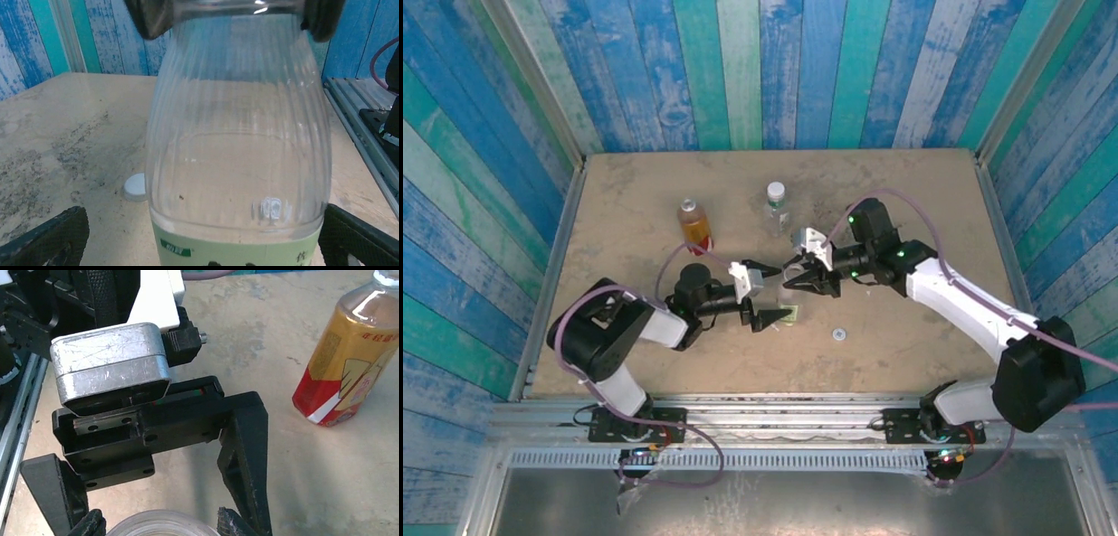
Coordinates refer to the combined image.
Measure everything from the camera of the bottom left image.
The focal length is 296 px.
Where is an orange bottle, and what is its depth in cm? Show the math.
Position in the image: (343, 359)
Opposite edges: (327, 324), (392, 356)
Size in pixels = √((392 − 327)² + (356 − 324)²) = 72 px
Actual size ≈ 6.5 cm
Depth = focal length × actual size / size in pixels = 296 × 6.5 / 72 = 26.7 cm
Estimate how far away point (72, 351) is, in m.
0.103
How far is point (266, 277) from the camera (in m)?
0.576
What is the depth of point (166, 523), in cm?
8.0
